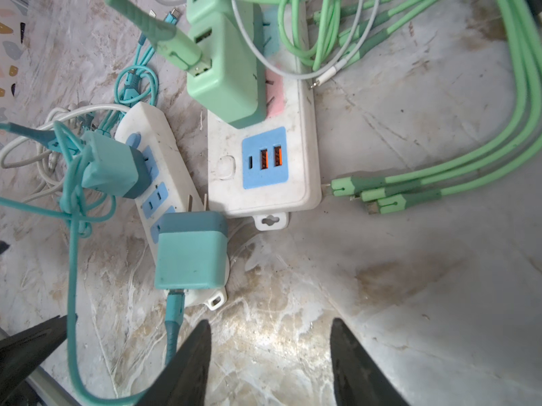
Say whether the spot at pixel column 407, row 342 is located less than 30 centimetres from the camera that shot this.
Yep.
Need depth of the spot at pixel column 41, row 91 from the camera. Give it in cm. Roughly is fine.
44
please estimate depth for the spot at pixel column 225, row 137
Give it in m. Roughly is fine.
0.16
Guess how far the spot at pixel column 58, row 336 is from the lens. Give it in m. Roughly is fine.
0.13
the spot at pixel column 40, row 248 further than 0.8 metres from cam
Nope.
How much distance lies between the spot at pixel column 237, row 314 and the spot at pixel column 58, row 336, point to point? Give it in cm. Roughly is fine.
11
